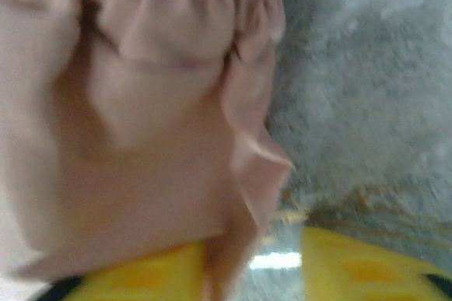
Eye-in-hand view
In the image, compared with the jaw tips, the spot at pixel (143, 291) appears lower.
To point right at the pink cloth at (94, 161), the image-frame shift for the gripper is up.
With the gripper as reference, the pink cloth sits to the left.
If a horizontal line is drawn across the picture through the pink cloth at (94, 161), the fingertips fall below it.
